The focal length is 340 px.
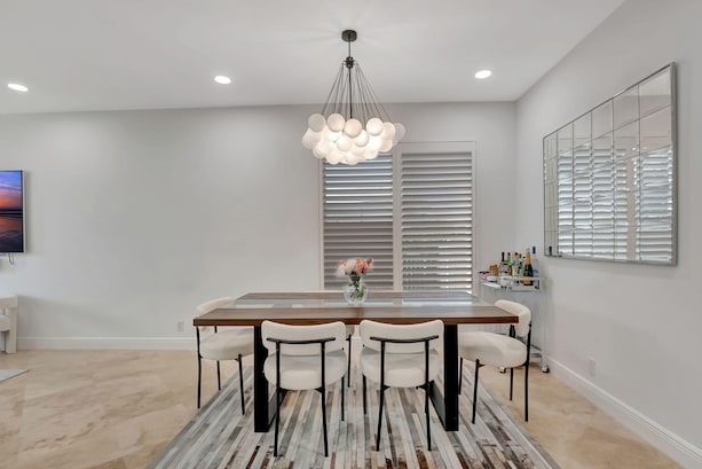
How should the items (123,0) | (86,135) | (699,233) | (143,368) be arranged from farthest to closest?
(86,135), (143,368), (123,0), (699,233)

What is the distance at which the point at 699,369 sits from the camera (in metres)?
1.79

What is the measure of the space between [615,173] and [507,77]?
1.49 m

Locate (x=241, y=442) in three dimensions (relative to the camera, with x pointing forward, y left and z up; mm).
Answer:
(2163, 705, -1332)

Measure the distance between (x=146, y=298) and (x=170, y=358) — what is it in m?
0.82

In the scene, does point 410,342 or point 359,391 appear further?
point 359,391

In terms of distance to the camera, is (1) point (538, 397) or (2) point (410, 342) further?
(1) point (538, 397)

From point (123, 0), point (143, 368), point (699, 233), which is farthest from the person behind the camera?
point (143, 368)

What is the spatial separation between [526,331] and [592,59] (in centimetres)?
217

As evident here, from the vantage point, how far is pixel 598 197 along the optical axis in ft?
8.33

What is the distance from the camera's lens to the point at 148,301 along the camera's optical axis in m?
4.08

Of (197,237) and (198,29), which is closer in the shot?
(198,29)

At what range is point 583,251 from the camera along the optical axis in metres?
2.70

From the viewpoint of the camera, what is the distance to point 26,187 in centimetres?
413

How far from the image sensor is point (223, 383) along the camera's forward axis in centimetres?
308

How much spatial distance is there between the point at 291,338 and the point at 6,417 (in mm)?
2433

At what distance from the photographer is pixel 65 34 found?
2.61 metres

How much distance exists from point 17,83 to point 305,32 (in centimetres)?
303

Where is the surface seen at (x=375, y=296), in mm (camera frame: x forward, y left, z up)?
(2923, -210, -538)

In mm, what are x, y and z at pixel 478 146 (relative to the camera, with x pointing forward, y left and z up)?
(3906, -1477, 1023)

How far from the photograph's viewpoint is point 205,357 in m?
2.49

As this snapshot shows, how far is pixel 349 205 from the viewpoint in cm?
398

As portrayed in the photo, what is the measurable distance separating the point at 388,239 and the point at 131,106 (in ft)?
11.0
